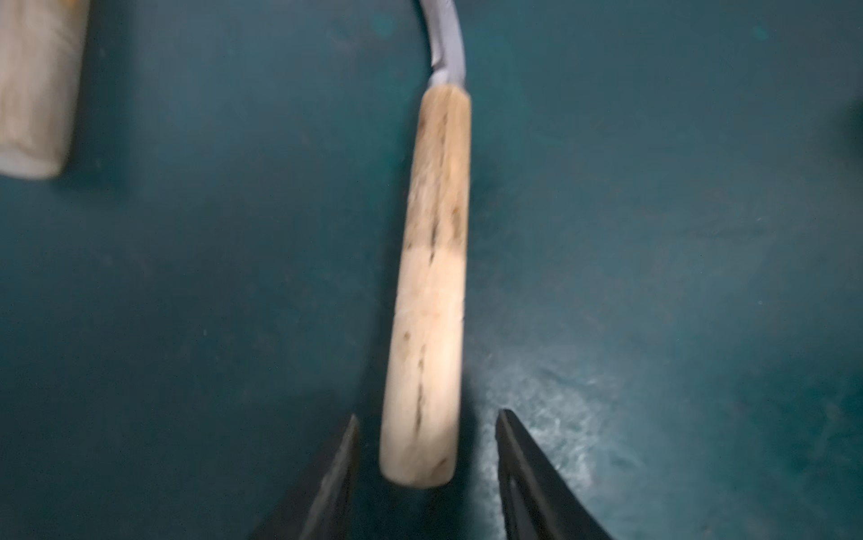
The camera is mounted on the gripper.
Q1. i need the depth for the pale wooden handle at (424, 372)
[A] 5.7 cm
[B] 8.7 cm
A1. B

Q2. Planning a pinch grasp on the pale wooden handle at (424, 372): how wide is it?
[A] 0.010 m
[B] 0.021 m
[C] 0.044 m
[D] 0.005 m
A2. B

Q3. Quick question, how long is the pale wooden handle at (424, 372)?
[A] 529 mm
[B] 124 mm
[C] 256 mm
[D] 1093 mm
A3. B

